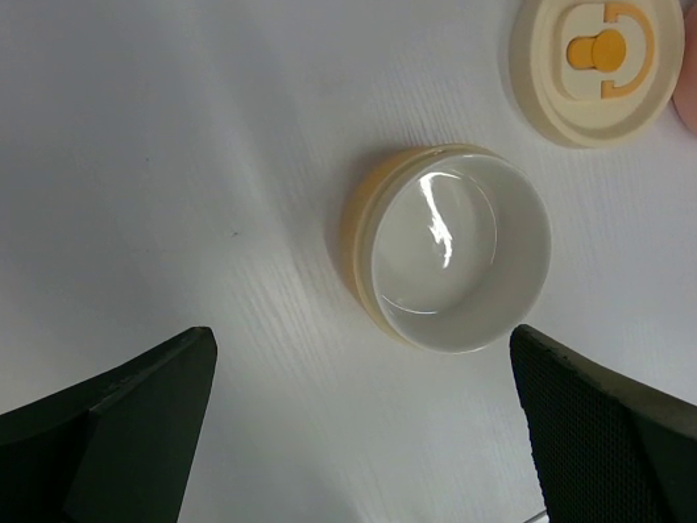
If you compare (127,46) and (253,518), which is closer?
(127,46)

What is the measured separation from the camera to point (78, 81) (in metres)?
0.252

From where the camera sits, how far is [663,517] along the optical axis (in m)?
0.072

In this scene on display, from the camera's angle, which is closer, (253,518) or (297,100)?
(297,100)

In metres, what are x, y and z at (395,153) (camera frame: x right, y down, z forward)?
(0.028, -0.063, 0.305)

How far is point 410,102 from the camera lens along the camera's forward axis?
302 mm

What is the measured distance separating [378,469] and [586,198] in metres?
0.235

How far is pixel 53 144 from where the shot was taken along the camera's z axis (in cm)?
25.4

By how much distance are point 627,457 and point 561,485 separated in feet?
0.106

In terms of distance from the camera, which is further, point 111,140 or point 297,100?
point 297,100

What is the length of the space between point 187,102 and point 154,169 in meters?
0.039

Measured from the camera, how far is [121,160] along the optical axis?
26.5cm

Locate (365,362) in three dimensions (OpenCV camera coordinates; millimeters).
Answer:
(11, 65, 328)

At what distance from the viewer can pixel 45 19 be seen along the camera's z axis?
9.58 inches

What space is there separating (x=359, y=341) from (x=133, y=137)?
173mm

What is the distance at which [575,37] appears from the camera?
1.002 feet

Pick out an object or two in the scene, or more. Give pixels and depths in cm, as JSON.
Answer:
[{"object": "orange handle", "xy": [598, 49], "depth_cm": 31.0}, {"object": "empty yellow tier", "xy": [453, 247], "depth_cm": 31.7}]

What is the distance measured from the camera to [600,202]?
35.5 cm
